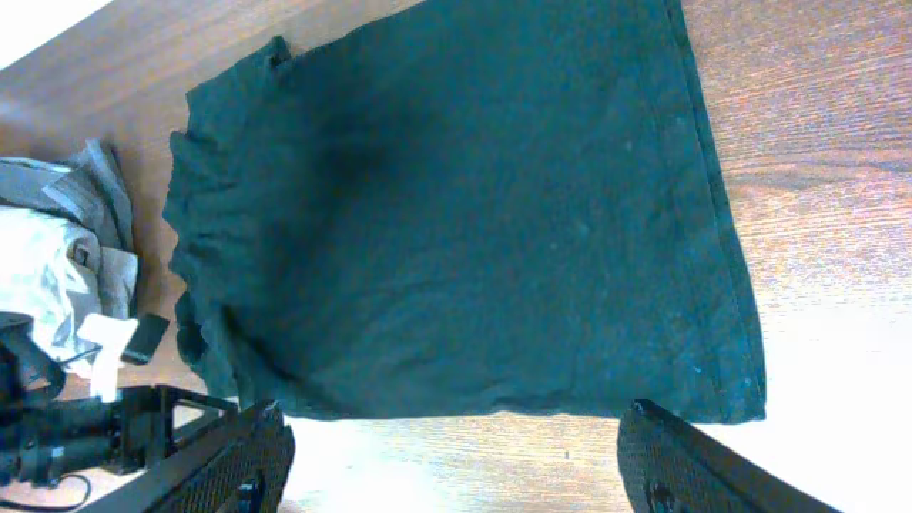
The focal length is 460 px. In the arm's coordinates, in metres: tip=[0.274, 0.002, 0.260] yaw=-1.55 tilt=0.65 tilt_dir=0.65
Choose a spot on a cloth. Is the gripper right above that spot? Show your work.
Cloth: at (458, 254)
Spot straight below the gripper: (602, 331)
Error right in the image ≈ -0.116 m
Error up in the image ≈ 0.060 m
Image right, in the arm's axes = (cos(yaw), sin(yaw)) = (cos(-1.55), sin(-1.55)) = (0.021, -1.000)
Image up, in the arm's axes = (-sin(yaw), cos(yaw)) = (1.000, 0.021)
Move = error right × image right + error up × image up = -0.116 × (0.021, -1.000) + 0.060 × (1.000, 0.021) = (0.058, 0.117) m
Goal = tip + move = (0.274, 0.002) + (0.058, 0.117) = (0.332, 0.119) m
Distance to move = √(0.058² + 0.117²) = 0.131 m
Lined up (within 0.02 m)? 0.131 ≥ 0.02, so no
